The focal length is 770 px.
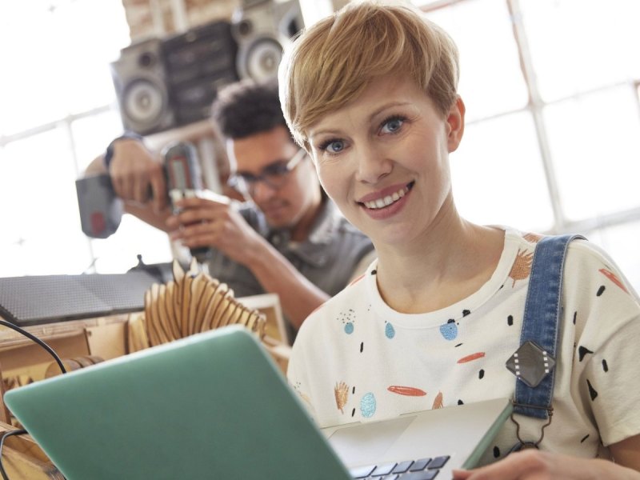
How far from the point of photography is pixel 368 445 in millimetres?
709

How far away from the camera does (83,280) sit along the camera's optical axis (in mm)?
1066

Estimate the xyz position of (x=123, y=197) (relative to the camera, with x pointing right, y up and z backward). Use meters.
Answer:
(-0.47, 0.10, -1.83)

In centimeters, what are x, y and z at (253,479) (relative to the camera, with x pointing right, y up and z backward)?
(-5, -17, -56)

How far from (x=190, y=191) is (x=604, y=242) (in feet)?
7.35

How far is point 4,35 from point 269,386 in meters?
4.34

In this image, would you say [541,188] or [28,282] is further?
[541,188]

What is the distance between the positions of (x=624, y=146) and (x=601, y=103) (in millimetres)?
206

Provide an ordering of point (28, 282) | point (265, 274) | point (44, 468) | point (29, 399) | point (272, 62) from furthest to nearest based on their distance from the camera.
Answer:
point (272, 62) > point (265, 274) > point (28, 282) > point (44, 468) > point (29, 399)

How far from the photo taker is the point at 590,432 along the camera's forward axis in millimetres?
761

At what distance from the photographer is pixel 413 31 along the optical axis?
843 mm

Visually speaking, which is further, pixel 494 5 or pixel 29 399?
pixel 494 5

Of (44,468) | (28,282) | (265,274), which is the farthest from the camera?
(265,274)

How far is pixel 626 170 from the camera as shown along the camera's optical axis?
10.5 feet

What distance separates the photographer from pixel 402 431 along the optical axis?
0.72 metres

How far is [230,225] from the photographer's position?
5.79 feet

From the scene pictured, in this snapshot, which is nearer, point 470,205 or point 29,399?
point 29,399

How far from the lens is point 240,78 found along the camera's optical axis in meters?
3.25

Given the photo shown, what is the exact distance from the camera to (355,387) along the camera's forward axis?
0.89 metres

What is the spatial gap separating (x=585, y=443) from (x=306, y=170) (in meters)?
1.52

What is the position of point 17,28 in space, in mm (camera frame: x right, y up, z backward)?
(-1685, 1177, -4277)

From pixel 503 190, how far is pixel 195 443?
2983 mm

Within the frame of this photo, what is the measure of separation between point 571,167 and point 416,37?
2637 millimetres
